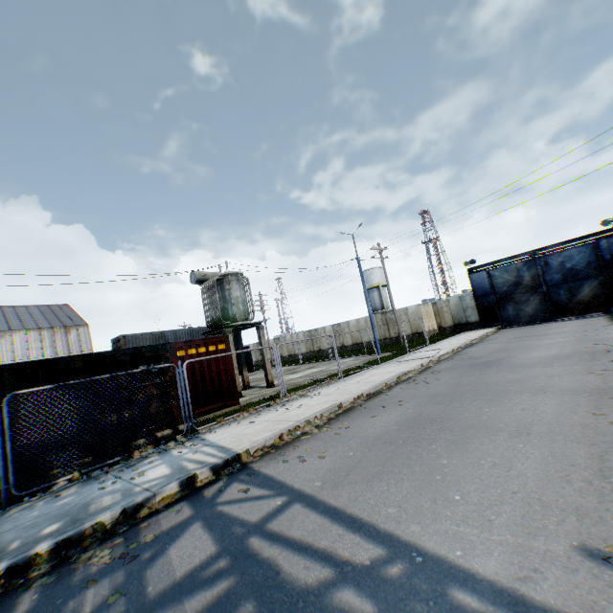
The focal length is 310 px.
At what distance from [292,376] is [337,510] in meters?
16.5

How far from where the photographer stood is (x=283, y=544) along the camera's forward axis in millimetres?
3504

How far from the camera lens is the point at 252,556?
3412 mm

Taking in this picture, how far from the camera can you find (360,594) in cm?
263

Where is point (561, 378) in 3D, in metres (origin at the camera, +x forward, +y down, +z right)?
(7.92, 1.87, 6.60)

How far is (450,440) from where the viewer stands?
17.9 ft

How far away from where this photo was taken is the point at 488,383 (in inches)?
352

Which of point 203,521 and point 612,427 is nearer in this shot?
point 203,521

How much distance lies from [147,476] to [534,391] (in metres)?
8.86

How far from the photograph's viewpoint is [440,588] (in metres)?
2.53

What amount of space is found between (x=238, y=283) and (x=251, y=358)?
19.2m

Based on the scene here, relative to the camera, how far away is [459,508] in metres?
3.52

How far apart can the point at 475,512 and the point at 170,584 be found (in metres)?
3.36

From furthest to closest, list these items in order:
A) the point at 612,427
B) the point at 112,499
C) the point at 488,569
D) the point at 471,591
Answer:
the point at 112,499 > the point at 612,427 > the point at 488,569 > the point at 471,591

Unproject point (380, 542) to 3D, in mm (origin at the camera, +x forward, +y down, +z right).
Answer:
(3213, 2475, 778)

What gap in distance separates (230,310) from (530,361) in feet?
43.5

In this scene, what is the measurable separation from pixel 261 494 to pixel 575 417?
554 cm

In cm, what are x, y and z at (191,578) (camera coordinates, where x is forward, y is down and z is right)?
(326, 288, -123)

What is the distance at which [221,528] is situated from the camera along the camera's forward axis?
4.10m

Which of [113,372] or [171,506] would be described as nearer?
[171,506]

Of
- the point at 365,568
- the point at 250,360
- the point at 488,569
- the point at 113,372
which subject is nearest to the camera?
the point at 488,569

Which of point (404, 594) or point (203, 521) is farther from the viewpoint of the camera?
point (203, 521)

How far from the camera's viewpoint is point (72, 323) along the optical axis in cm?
4684
